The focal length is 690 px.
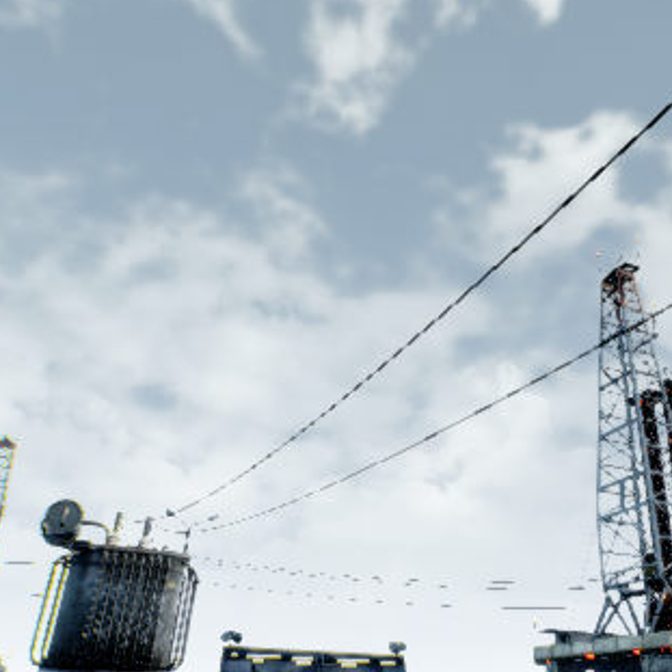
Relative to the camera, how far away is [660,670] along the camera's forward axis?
34.6 m

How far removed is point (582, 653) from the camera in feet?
133

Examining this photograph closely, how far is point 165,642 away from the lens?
1756 centimetres

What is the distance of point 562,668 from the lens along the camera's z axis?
140ft

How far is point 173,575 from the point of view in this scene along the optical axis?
18.2 m

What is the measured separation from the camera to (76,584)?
57.5 ft

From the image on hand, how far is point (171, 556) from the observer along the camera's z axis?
18344 millimetres

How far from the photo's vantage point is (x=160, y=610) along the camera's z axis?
17218 mm
